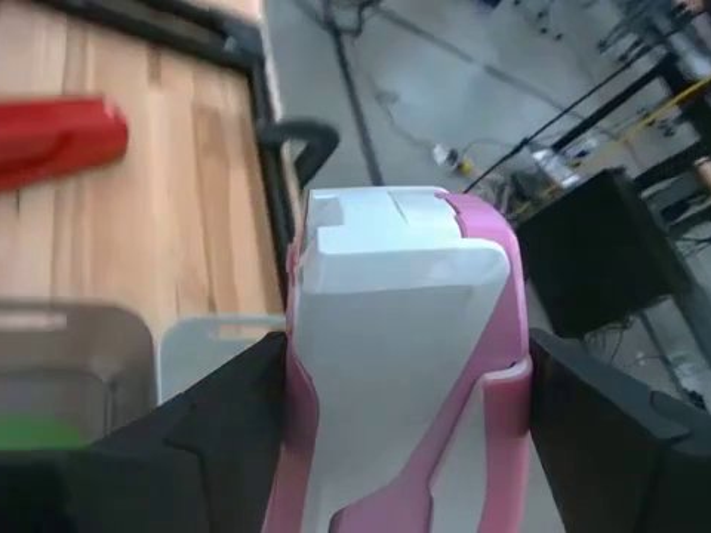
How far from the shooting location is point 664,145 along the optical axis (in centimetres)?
275.0

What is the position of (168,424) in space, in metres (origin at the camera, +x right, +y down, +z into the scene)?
(-0.024, 0.021, 0.063)

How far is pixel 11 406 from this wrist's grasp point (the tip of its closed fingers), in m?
0.287

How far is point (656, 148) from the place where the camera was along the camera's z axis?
9.089 feet

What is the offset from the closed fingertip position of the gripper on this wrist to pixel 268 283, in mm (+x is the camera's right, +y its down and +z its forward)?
(-89, -4, 322)

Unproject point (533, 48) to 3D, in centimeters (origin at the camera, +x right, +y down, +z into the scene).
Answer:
(157.0, -191.8, 419.1)

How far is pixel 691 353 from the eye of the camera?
2499 mm

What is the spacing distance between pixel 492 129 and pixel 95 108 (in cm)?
285.7

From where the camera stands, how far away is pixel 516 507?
0.324ft

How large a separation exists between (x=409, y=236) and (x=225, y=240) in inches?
14.42

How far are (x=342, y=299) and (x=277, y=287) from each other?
1.177 feet

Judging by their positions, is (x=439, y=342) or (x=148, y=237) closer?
(x=439, y=342)

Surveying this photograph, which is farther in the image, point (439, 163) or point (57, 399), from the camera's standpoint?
point (439, 163)

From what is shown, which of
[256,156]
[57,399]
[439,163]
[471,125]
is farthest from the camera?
[471,125]

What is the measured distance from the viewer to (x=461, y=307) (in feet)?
0.277

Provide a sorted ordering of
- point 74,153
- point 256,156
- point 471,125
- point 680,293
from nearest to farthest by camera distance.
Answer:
point 74,153
point 256,156
point 680,293
point 471,125

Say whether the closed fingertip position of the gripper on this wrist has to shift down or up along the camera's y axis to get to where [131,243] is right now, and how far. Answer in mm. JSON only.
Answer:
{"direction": "up", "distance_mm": 37}

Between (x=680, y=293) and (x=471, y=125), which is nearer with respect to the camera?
(x=680, y=293)

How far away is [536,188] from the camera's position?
8.377 ft

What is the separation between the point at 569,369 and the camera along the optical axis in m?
0.083

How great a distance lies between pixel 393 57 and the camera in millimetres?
2638

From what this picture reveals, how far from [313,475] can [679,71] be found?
2891 millimetres

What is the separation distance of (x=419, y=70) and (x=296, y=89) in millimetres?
1057

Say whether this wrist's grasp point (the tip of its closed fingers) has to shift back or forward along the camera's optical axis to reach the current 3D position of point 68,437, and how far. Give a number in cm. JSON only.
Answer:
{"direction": "forward", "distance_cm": 16.3}

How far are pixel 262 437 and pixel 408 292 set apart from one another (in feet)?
0.114

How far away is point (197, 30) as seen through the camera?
1.723 ft

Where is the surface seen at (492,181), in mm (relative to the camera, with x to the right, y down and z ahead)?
(740, -458, 2584)
